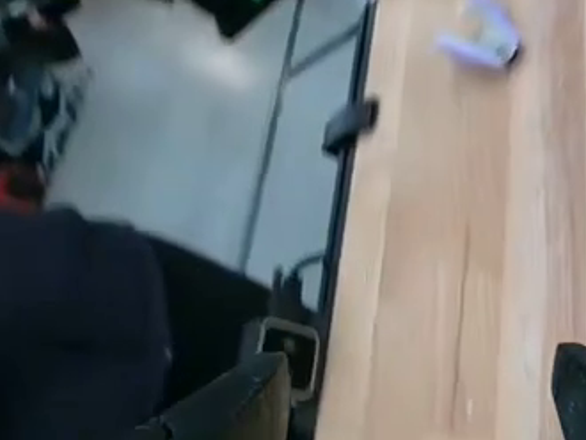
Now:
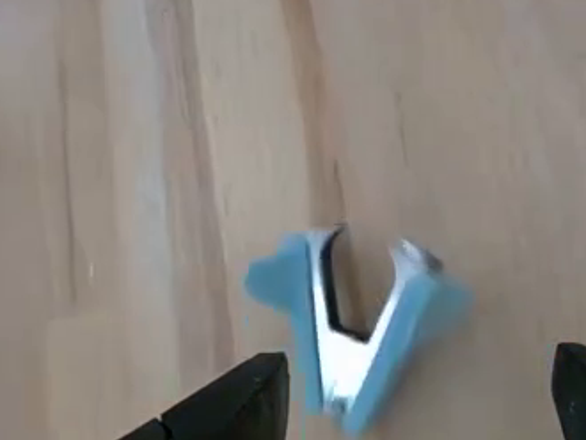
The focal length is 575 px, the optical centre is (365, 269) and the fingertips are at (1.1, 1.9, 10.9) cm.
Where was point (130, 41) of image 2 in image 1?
[528, 235]
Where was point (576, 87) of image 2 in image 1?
out of view
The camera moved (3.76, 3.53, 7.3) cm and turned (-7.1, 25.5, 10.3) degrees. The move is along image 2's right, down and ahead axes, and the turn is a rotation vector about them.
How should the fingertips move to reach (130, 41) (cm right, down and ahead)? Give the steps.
Match in image 1: (528, 235)
Lens distortion: small
Without the rotation = (528, 235) rotated by (7.1, -25.5, -10.3) degrees = (253, 158)
Parallax in x = 253 - 130 = 123 px
Pixels from centre = 253 - 365 = -112 px
Depth = (focal length * move right - pixels from centre * move ahead) / parallax = (575 * 3.76 - (-112) * 7.3) / 123 = (2162 - (-817.6)) / 123 = 2979.6 / 123 = 24.2 cm
Right of the camera ~ -10.0 cm
Down from the camera ~ -9.7 cm
Offset = (right, down, depth) - fingertips = (-10.0, -9.7, 24.2) - (1.1, 1.9, 10.9) = (-11.1, -11.6, 13.3) cm
Is that point where the fingertips would close? no
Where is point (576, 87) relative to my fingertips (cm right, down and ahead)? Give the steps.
Match in image 1: out of view, so can't triangulate
Estimated depth ~ 15.3 cm
Right of the camera = (x - centre x) * depth / focal length = (576 - 365) * 15.3 / 575 = 5.6 cm
Down from the camera = (y - centre y) * depth / focal length = (87 - 269) * 15.3 / 575 = -4.8 cm
Offset = (right, down, depth) - fingertips = (5.6, -4.8, 15.3) - (1.1, 1.9, 10.9) = (4.5, -6.7, 4.4) cm
Is that point where the fingertips would close? no
